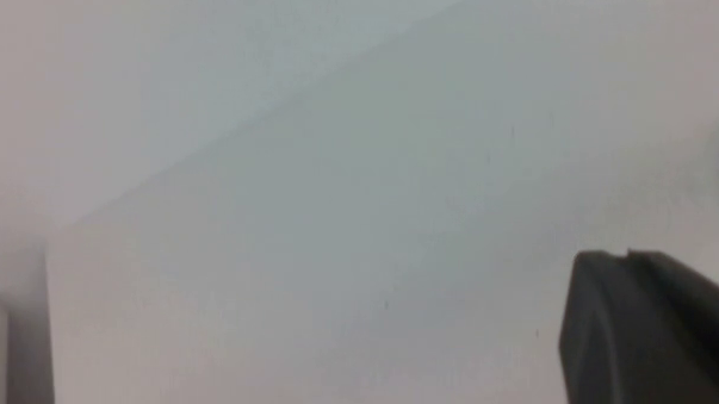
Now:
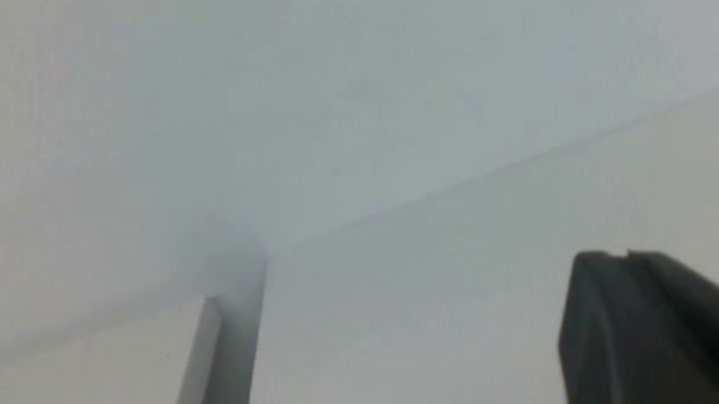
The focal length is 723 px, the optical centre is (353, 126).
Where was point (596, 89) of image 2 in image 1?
[351, 38]
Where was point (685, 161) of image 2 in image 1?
[438, 98]
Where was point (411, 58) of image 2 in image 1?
[158, 35]
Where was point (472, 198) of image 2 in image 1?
[250, 167]
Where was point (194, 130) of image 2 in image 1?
out of view
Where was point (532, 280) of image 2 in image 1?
[319, 243]
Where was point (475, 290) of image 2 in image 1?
[265, 265]
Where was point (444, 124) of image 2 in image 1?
[207, 97]
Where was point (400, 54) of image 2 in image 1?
[144, 32]
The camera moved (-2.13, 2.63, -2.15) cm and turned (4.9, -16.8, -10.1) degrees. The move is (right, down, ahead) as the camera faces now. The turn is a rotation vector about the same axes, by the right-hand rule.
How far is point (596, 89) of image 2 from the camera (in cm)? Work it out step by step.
Same point in image 1: (351, 38)
Lens distortion: small
Without the rotation = (351, 38) rotated by (-4.9, 16.8, 10.1) degrees = (578, 118)
Disparity in y = 118 − 89 = 29 px
Pixels from centre = 118 − 126 = -8 px
Depth = (focal length × move down − pixels from centre × move ahead) ÷ disparity = (723 × 2.63 − (-8) × (-2.15)) ÷ 29 = (1901.49 − 17.2) ÷ 29 = 1884.29 ÷ 29 = 65.0 cm
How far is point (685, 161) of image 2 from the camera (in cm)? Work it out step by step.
Same point in image 1: (438, 98)
Lens distortion: small
Without the rotation = (438, 98) rotated by (-4.9, 16.8, 10.1) degrees = (665, 197)
Disparity in y = 197 − 161 = 36 px
Pixels from centre = 197 − 126 = 71 px
Depth = (focal length × move down − pixels from centre × move ahead) ÷ disparity = (723 × 2.63 − 71 × (-2.15)) ÷ 36 = (1901.49 − (-152.65)) ÷ 36 = 2054.14 ÷ 36 = 57.1 cm
